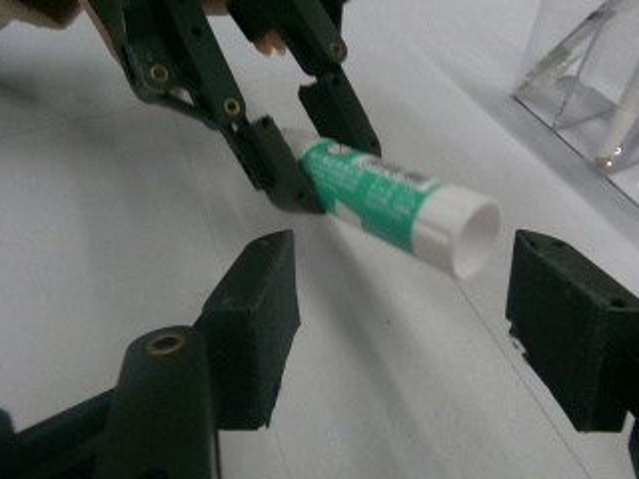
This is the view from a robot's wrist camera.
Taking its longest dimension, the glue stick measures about six centimetres.
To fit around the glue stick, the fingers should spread two centimetres.
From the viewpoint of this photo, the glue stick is twelve centimetres away.
